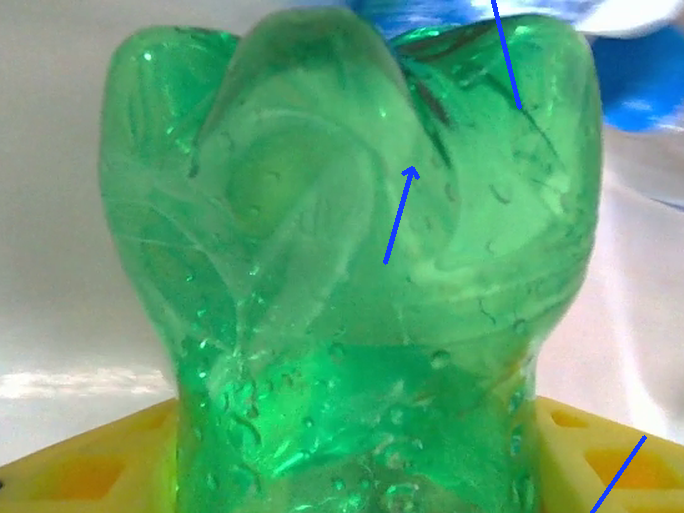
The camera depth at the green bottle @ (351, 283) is 2.5 inches.
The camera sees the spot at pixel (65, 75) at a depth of 4.2 inches.
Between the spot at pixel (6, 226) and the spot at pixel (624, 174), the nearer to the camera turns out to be the spot at pixel (6, 226).
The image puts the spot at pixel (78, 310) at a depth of 4.7 inches.
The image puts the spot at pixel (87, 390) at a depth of 4.9 inches.
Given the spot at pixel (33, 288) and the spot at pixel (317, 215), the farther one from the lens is the spot at pixel (33, 288).
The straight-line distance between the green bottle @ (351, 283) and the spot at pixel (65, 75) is 3.4 inches.
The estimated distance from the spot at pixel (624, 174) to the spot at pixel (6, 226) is 7.5 inches.
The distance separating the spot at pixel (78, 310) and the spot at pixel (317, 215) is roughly 3.3 inches.
